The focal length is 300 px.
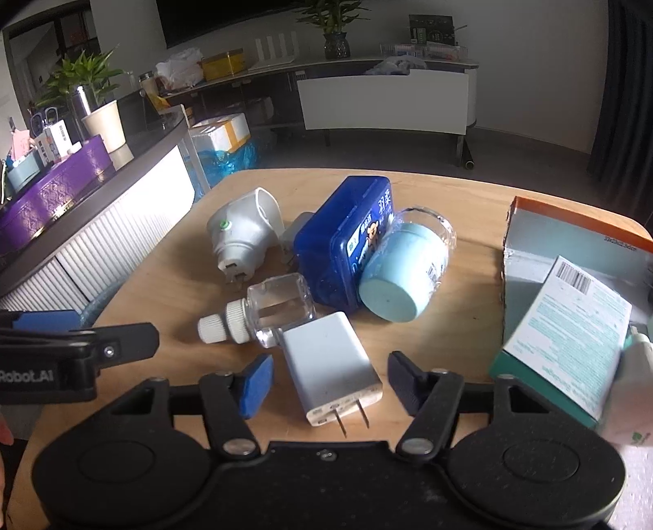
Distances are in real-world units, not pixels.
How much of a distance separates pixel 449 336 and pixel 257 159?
1299 millimetres

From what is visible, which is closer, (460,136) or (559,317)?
(559,317)

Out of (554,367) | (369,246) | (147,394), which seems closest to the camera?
(147,394)

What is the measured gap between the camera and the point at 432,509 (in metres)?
0.04

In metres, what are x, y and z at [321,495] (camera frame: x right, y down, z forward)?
(-0.002, 0.036, 0.045)

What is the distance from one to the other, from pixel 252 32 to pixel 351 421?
1.63 meters

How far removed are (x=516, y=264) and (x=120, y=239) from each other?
0.58m

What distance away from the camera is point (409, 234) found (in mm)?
180

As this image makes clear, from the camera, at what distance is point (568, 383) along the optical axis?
0.11 meters

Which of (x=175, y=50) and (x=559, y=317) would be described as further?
(x=175, y=50)

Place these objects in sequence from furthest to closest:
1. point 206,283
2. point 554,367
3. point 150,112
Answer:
point 150,112 > point 206,283 > point 554,367

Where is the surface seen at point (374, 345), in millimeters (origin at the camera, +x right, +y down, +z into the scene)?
(27, 35, 181)

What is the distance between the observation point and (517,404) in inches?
2.89

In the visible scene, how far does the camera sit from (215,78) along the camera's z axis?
1.14m

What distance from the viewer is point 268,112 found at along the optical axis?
51.11 inches

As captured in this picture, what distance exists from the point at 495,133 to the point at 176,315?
1.55 metres

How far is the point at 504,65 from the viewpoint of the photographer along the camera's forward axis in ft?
3.01

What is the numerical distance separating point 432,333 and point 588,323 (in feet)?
0.33

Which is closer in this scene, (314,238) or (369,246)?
(314,238)

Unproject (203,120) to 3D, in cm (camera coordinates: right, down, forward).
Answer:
(-56.8, -75.5, 113.9)

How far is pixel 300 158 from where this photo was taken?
127.1cm

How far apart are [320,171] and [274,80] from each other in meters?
1.24

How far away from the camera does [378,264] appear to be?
0.17 meters
